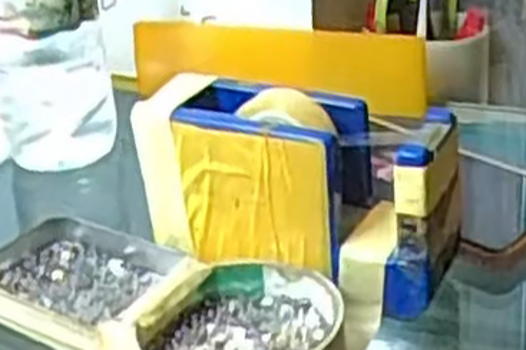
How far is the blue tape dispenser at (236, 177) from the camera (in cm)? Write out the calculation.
Endpoints: (141, 175), (371, 175)
True size ≈ 10.3 cm
Size in the image = 371 - 141 = 230 px
Focal length ≈ 990 px
Distance = focal length · true size / size in the image = 990 · 10.3 / 230 = 44.3 cm
